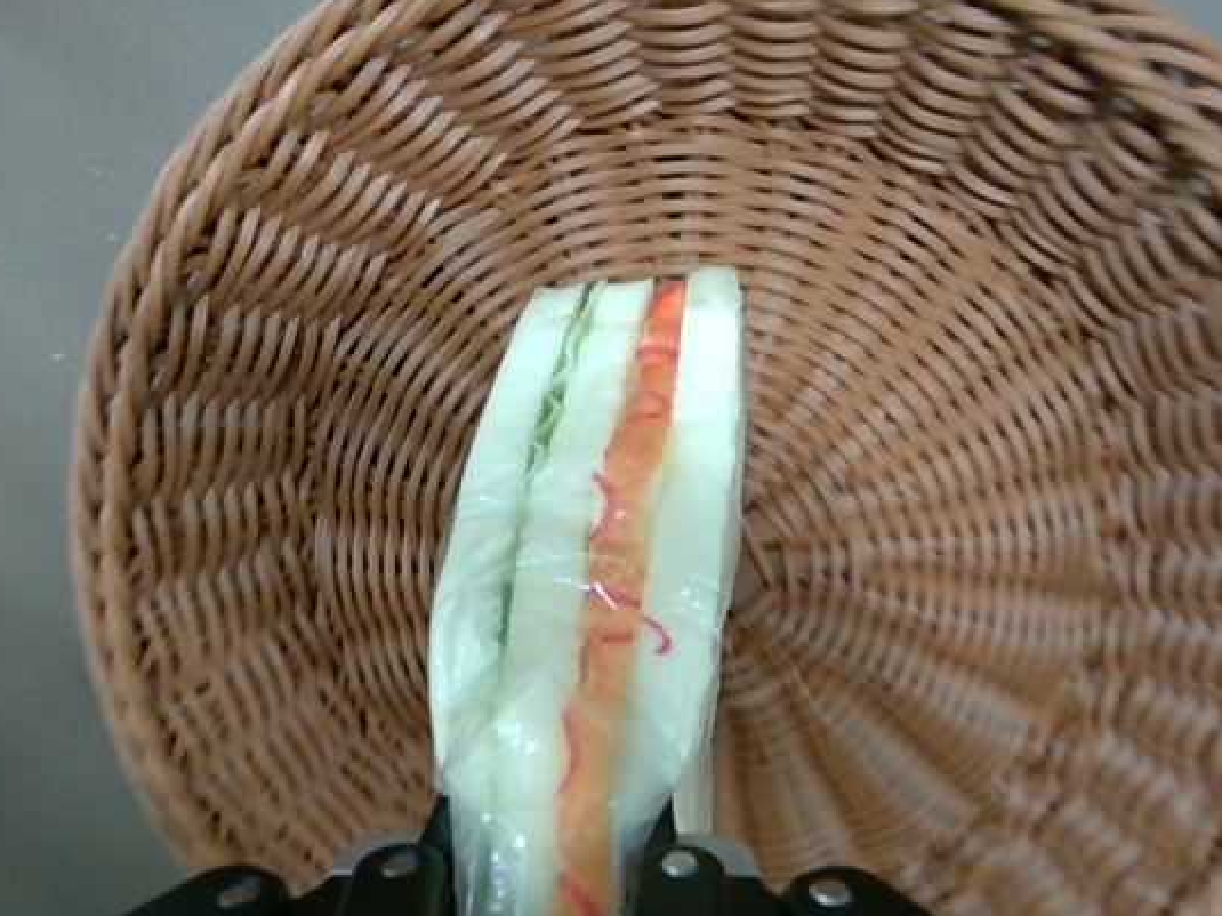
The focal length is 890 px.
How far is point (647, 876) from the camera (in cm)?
11.5
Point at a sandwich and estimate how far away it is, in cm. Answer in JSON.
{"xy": [592, 661], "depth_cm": 14.7}
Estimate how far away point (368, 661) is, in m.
0.25
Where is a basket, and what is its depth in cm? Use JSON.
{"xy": [994, 410], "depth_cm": 22.1}
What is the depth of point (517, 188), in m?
0.22
